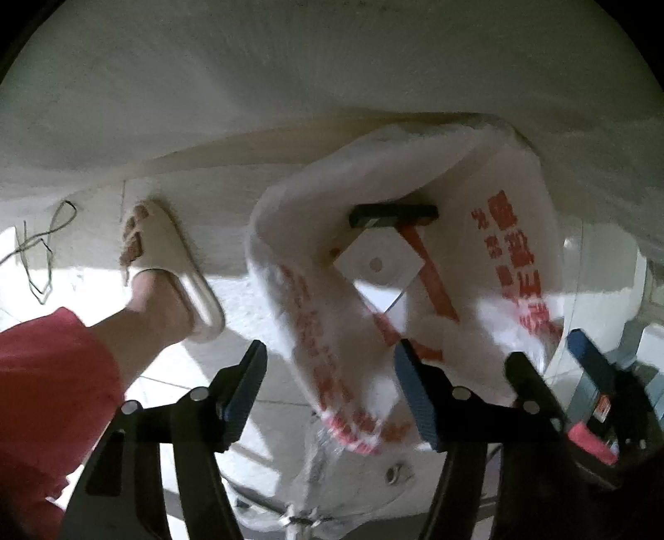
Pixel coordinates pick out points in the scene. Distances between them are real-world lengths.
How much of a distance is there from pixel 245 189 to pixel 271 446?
0.48 m

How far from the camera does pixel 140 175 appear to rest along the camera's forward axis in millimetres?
348

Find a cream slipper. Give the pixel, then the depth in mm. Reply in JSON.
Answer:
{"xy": [179, 266], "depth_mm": 327}

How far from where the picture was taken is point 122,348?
0.630ft

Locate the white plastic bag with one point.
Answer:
(315, 249)

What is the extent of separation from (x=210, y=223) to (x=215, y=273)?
8.1cm

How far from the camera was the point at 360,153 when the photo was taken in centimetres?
14.1

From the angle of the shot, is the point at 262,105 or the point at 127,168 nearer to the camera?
the point at 262,105

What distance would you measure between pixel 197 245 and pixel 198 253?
1.4 cm

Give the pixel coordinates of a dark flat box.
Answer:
(392,215)

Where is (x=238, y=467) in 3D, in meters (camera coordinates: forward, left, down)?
(0.437, 0.210, 0.429)

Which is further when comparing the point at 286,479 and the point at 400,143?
the point at 286,479

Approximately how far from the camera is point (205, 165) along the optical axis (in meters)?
0.35

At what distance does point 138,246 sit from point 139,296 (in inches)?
3.28

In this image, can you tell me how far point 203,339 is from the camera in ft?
1.23

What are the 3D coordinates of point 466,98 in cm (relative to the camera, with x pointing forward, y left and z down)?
(10.3, -7.9, -10.4)

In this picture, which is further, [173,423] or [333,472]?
[333,472]

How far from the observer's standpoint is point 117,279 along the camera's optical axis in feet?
1.26

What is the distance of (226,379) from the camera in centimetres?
8.6

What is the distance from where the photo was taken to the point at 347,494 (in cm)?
36.7
